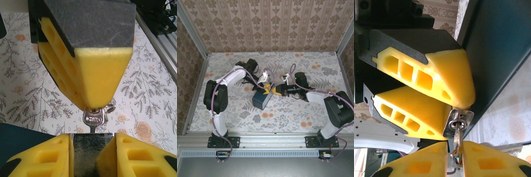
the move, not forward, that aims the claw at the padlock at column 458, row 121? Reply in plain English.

Translate 2 mm to the right and 9 mm up.

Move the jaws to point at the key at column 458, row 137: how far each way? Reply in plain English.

Just 2 mm to the right and 5 mm up.

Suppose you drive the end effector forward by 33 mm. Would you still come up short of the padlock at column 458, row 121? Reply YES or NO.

NO

